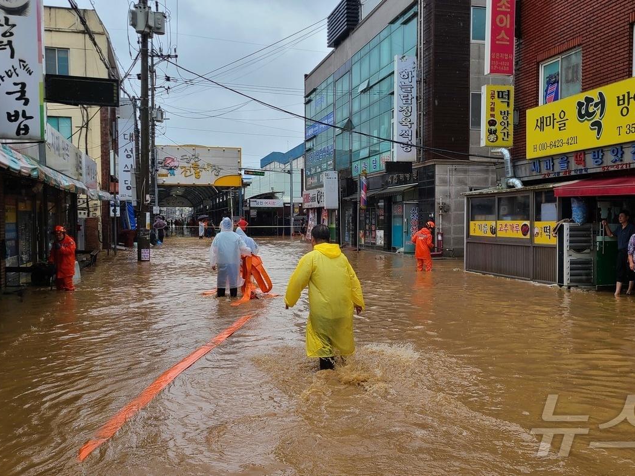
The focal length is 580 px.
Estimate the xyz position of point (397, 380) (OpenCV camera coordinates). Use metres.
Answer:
(0.81, 1.44, 5.76)

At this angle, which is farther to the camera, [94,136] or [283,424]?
[94,136]

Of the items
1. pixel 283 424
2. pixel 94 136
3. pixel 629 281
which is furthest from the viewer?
pixel 94 136

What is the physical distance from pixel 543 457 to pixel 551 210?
1023 centimetres

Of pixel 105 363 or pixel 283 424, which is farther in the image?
pixel 105 363

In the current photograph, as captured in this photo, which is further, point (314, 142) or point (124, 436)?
point (314, 142)

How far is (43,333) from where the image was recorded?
8.61 meters

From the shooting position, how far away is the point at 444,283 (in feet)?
47.1

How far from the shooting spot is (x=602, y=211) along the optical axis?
486 inches

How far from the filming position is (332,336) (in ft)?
19.0

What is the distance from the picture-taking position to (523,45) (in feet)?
52.1

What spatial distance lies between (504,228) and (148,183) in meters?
16.2

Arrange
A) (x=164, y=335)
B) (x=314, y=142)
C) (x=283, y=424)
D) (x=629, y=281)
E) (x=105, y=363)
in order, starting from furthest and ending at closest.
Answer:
(x=314, y=142) > (x=629, y=281) > (x=164, y=335) > (x=105, y=363) > (x=283, y=424)

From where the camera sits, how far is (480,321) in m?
9.05

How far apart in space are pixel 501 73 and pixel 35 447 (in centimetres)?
1465

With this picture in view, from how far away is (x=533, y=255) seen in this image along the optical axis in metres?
13.8

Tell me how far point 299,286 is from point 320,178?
1364 inches

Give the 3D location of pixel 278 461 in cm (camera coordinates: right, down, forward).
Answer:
(-26, 152, 394)

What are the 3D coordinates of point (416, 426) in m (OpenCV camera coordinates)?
(0.79, 1.49, 4.52)

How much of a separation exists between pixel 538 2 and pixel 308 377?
44.5 ft

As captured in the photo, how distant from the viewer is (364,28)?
30.3 metres

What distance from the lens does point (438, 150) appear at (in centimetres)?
2031

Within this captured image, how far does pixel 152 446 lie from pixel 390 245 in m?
23.9
